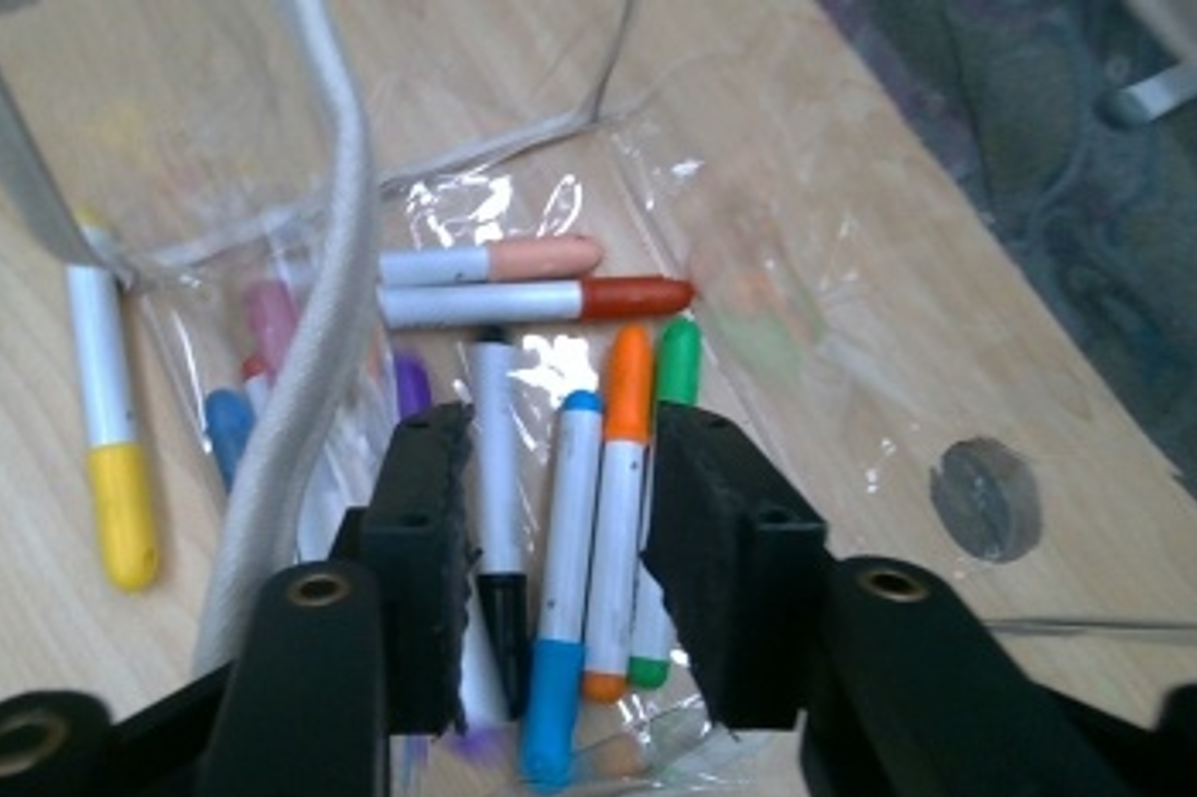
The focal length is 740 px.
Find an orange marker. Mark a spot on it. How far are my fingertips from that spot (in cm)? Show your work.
Where the fingertips would meet: pixel (556, 467), depth ~ 11.2 cm
Orange marker: pixel (634, 360), depth ~ 27.3 cm
Ahead = object depth - fingertip depth = 27.3 - 11.2 = 16.1 cm
Right of the fingertips ~ 4.2 cm
Down from the fingertips ~ -2.7 cm
Straight-line distance = sqrt(ahead**2 + right**2 + down**2) = sqrt(16.1**2 + 4.2**2 + (-2.7)**2) = 16.9 cm
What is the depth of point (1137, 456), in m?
0.313
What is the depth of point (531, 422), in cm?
27.7
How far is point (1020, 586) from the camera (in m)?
0.288
